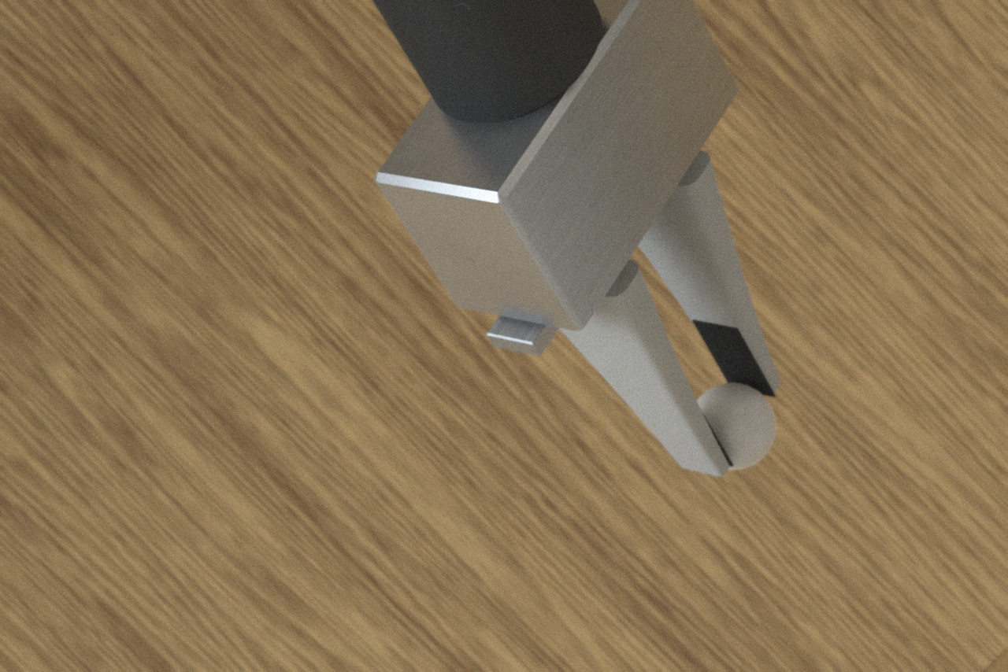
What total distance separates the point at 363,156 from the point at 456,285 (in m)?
0.418

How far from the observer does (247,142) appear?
1216mm

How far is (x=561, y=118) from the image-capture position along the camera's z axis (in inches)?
30.17

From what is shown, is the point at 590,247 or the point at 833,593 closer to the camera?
the point at 590,247

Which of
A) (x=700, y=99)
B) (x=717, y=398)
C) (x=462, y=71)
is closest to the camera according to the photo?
(x=462, y=71)

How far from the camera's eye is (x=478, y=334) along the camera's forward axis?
1217 millimetres

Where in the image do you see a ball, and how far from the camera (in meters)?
(739, 422), 0.877 meters

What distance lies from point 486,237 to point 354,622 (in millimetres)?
473

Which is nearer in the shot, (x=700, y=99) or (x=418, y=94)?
(x=700, y=99)

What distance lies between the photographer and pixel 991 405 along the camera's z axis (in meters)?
1.218

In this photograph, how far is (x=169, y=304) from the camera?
1217 millimetres

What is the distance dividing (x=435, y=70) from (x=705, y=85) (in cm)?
9.0

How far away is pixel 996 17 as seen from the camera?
1.215m

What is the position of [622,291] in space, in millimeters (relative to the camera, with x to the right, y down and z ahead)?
(32, -12, 803)

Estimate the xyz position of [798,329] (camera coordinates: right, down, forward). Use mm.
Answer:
(123, -3, 1217)

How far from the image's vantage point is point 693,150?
0.813 metres

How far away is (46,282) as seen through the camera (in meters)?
1.217

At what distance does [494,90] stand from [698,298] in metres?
0.134
